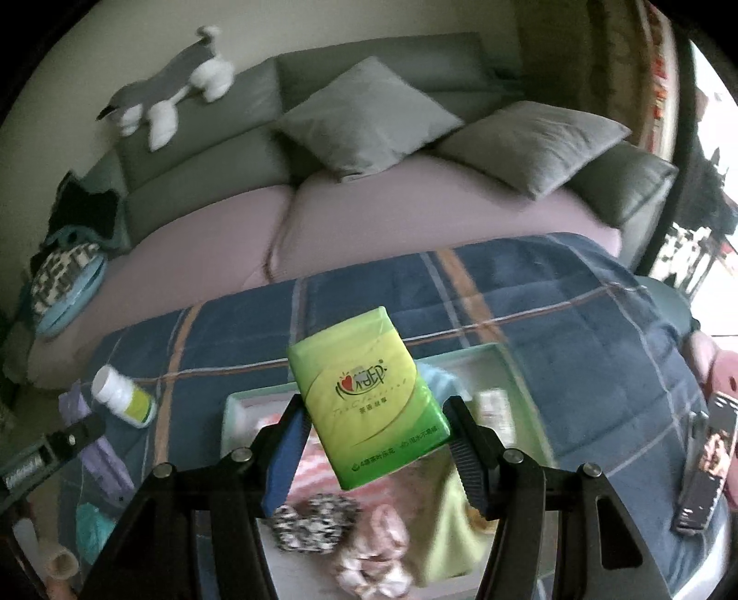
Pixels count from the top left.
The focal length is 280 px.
**Which vertical edge of the picture, left or right, is furthest from the pale green tray at [512, 369]?**
Left.

**With focus locked on the green tissue pack at [369, 397], does the leopard-print scrunchie at [314, 522] sit behind the focus or in front of the focus?**
Behind the focus.

**With one ping from a sonar on the camera, would it pick up the echo off the green tissue pack at [369, 397] before the one off the pink scrunchie at [374, 549]?**
Yes.

